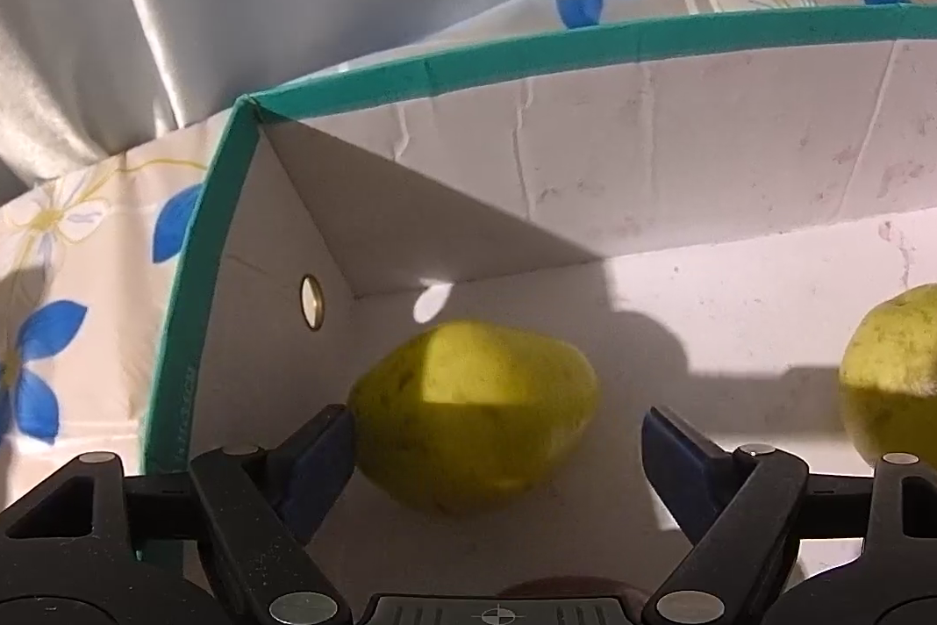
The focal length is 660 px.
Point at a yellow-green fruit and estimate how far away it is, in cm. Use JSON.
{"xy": [467, 414], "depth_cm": 14.4}
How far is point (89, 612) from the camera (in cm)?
5.3
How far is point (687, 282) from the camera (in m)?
0.246
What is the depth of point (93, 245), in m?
0.306
